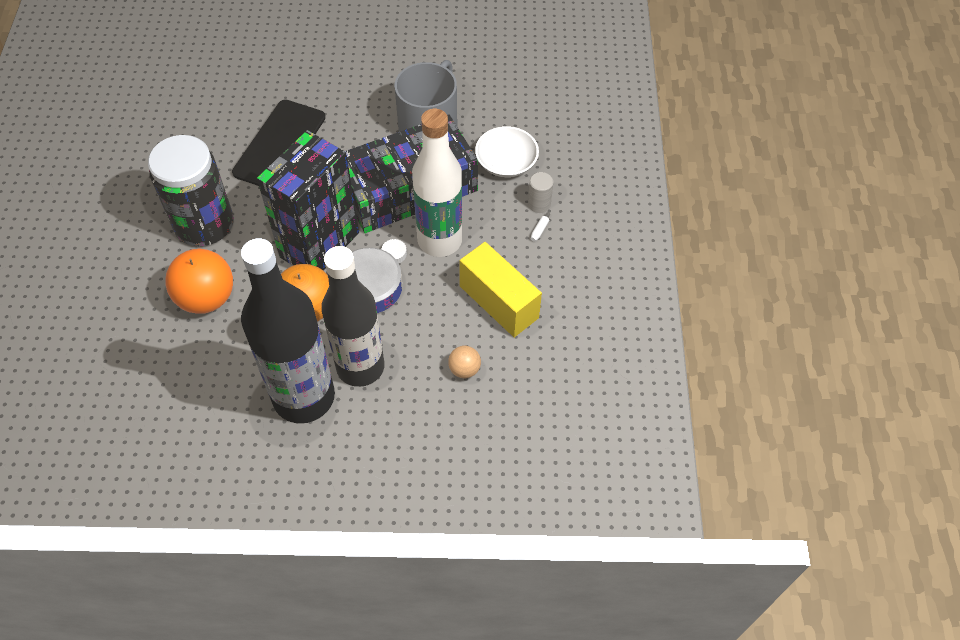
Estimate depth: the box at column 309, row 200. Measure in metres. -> around 1.15 m
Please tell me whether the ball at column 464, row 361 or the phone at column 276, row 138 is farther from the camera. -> the phone
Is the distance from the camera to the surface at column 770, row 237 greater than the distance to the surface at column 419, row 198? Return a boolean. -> true
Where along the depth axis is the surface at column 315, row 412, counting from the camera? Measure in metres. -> around 1.15 m
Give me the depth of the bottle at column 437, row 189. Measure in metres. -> around 1.17 m
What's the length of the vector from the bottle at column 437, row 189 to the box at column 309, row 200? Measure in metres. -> around 0.15 m
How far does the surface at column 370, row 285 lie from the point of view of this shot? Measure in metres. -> around 1.22 m
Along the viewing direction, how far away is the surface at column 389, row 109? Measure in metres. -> around 1.42 m
